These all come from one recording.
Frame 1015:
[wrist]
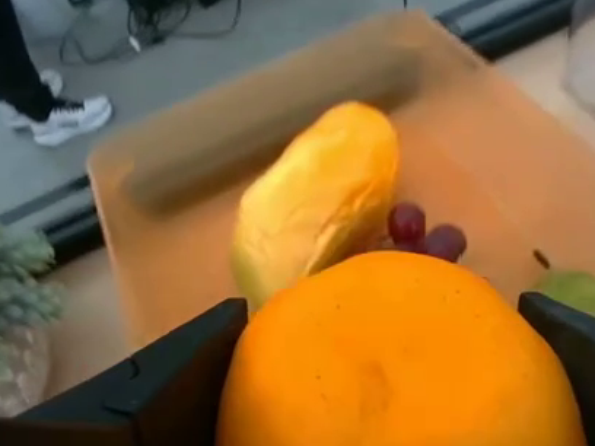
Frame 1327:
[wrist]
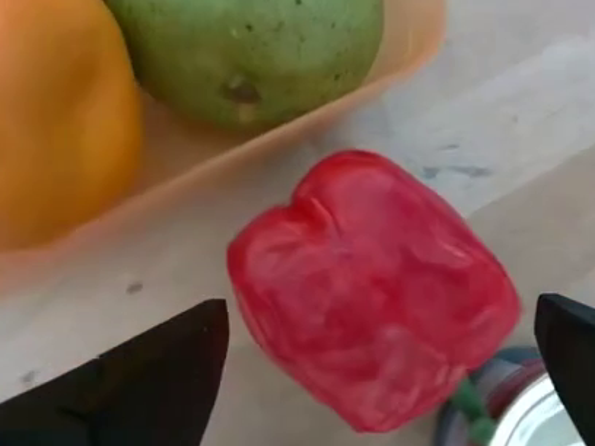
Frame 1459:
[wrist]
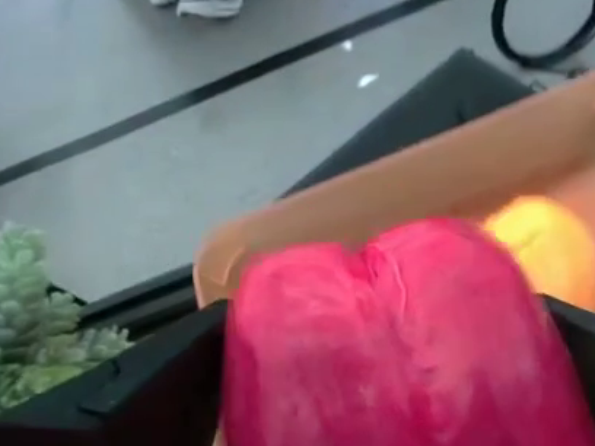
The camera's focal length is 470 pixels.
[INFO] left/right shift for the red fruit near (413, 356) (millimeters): 3 to the right
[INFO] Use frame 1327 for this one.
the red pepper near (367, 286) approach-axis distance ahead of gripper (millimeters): 9
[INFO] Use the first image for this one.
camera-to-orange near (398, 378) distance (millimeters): 73
